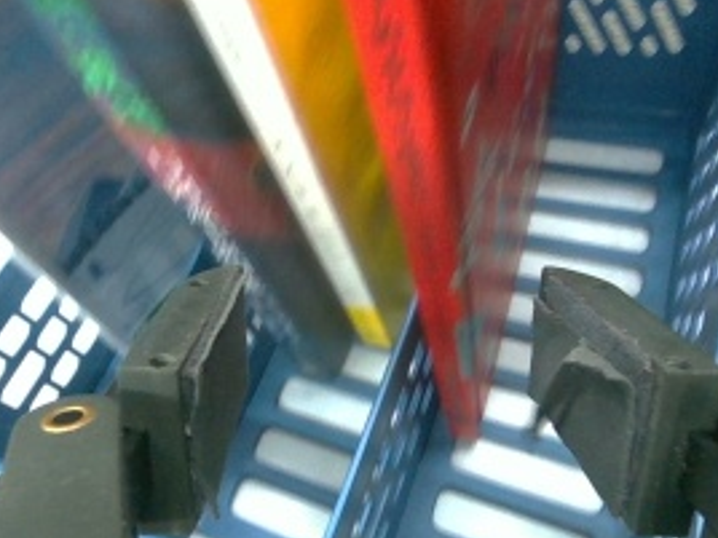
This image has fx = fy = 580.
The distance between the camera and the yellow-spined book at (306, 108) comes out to 15.2 cm.
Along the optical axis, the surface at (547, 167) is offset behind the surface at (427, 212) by 18.3 cm.
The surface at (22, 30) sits 14.7 cm from the camera.
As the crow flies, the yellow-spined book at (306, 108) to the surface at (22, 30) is 7.7 cm.
